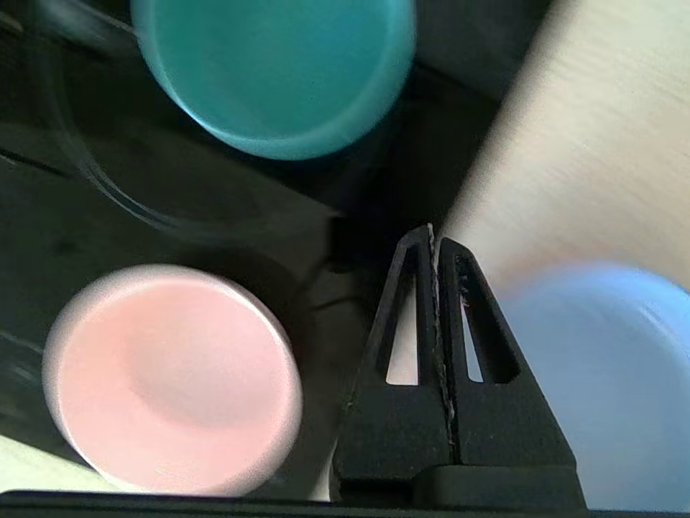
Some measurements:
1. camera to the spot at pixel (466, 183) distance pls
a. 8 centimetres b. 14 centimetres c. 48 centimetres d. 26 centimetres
d
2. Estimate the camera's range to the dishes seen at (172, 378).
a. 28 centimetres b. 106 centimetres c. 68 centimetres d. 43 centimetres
a
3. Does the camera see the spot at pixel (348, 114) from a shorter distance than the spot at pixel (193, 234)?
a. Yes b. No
a
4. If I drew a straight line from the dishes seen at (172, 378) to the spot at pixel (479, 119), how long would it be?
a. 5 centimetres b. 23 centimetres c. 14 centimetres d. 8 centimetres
b
